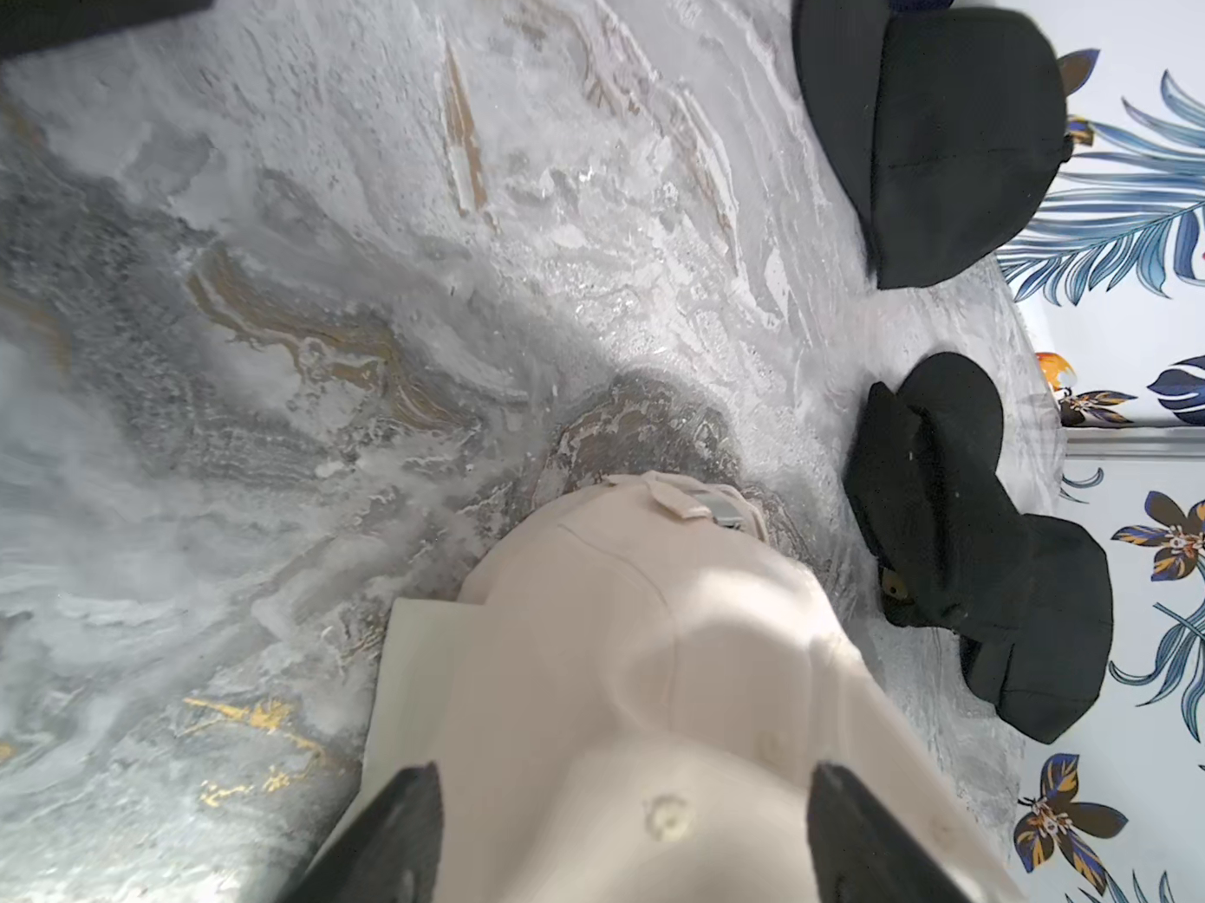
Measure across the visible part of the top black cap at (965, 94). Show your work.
Real span ≈ 15.6 cm
Opposite edges: (824, 149), (1056, 60)
Span in the image = √((1056 − 824)² + (149 − 60)²) = 248 px
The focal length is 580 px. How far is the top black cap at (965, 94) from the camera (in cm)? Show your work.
Depth = focal length × real span / span in the image = 580 × 15.6 / 248 = 36.5 cm
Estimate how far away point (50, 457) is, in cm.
13.3
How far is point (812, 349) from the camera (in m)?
0.348
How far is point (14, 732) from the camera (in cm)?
13.1
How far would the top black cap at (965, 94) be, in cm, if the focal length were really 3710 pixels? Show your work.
Depth = focal length × real span / span in the image = 3710 × 15.6 / 248 = 233.4 cm
